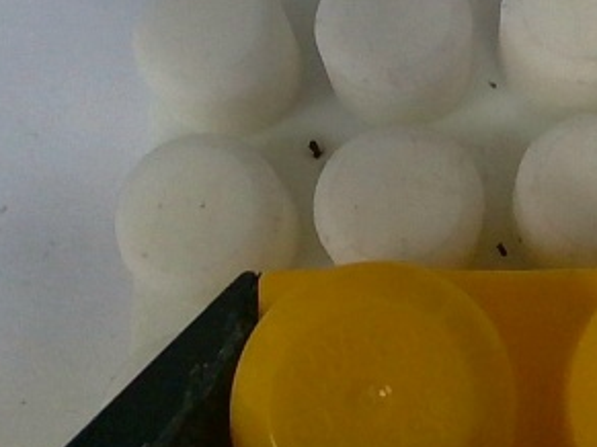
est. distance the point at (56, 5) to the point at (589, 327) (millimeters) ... 134
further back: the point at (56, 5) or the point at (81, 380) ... point at (56, 5)
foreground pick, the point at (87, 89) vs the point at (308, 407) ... point at (308, 407)
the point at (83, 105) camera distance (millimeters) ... 164
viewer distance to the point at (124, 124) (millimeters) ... 161
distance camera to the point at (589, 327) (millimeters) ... 77
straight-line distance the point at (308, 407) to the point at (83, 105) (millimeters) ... 104
